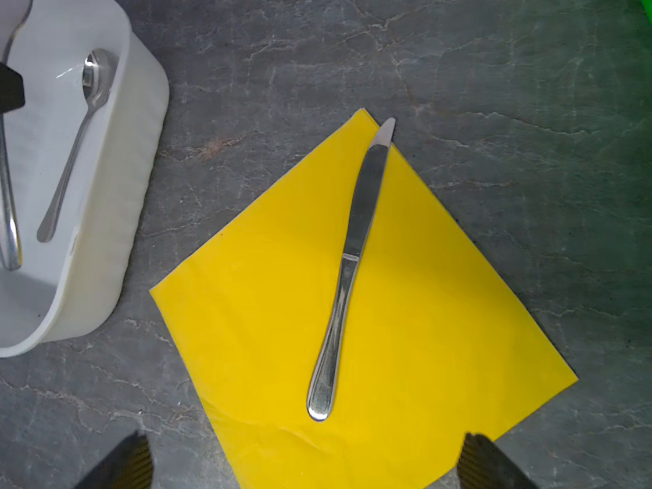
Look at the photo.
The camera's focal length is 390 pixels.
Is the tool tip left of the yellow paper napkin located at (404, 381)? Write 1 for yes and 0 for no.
1
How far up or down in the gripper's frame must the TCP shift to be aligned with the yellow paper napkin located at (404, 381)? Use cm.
9.1 cm down.
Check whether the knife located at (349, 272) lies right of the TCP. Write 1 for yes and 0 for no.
1
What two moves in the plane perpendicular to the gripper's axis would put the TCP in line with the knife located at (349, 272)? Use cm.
3.3 cm right and 4.8 cm down.
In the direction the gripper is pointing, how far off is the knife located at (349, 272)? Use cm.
15.5 cm.
